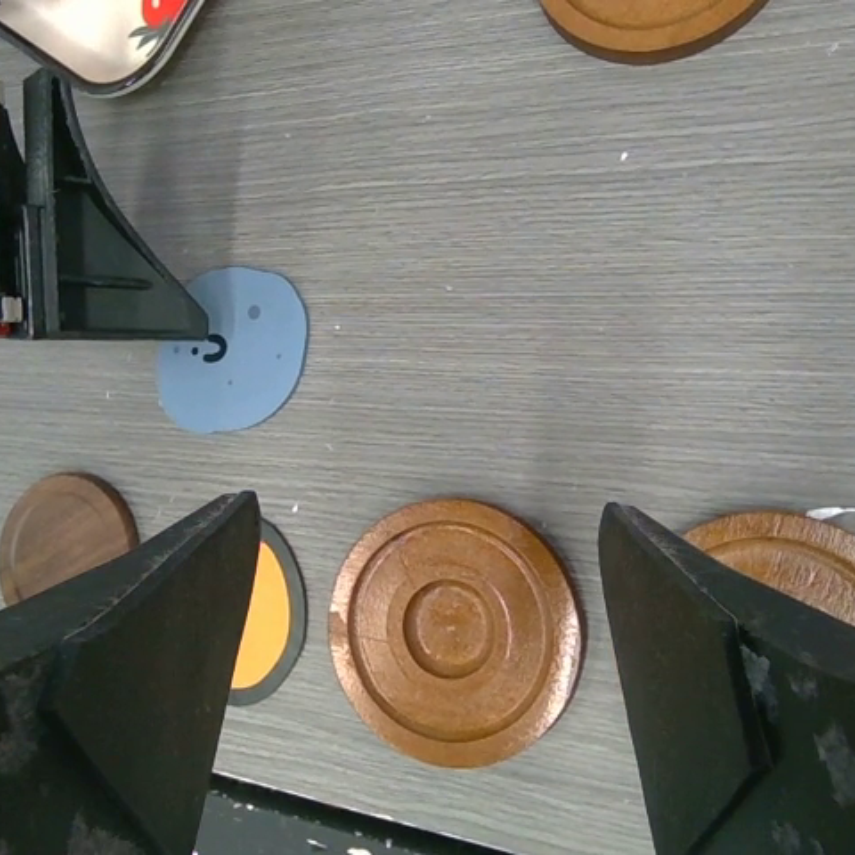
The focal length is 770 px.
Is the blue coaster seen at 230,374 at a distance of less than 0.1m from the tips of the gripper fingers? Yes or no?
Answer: no
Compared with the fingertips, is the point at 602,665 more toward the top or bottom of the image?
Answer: bottom
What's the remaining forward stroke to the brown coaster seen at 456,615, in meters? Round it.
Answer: 0.06
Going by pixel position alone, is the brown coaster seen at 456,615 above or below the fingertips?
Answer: below
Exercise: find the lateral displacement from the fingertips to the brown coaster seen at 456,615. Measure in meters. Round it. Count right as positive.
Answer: 0.01
